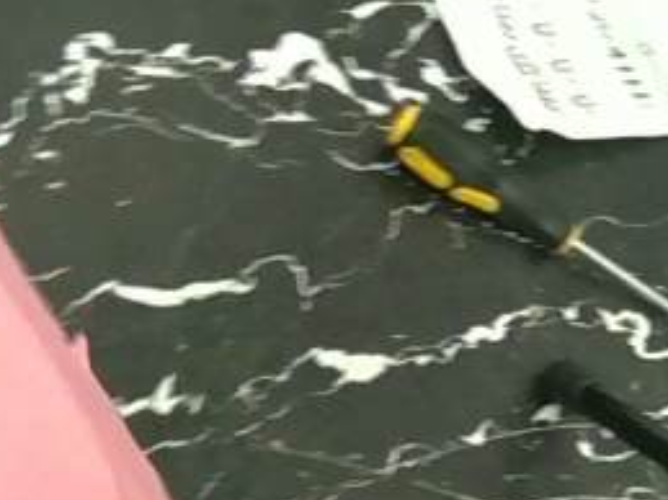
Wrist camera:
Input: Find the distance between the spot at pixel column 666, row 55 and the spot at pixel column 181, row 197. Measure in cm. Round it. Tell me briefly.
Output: The distance is about 25 cm.
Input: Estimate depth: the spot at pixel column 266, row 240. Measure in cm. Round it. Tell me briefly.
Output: Roughly 42 cm from the viewpoint.
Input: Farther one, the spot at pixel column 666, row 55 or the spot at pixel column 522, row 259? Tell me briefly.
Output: It would be the spot at pixel column 666, row 55.
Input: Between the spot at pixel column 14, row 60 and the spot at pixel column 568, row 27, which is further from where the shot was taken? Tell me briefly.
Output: The spot at pixel column 568, row 27, by depth.
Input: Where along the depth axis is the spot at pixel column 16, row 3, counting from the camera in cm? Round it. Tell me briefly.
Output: 42 cm or so.
